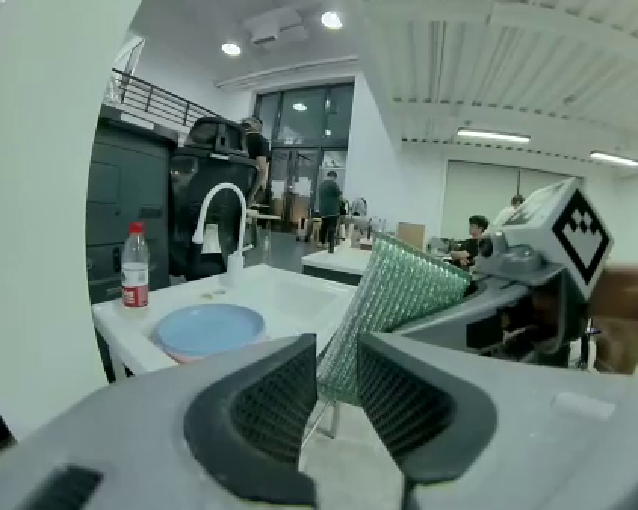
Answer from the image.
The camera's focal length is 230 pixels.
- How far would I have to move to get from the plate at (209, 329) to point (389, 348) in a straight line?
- approx. 0.57 m
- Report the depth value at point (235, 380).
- approx. 0.07 m
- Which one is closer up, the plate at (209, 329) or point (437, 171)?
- the plate at (209, 329)
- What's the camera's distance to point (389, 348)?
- approx. 0.09 m
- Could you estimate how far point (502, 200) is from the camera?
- approx. 4.69 m
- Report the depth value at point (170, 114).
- approx. 4.84 m
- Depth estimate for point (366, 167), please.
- approx. 5.52 m
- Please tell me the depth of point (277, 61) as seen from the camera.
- approx. 5.17 m
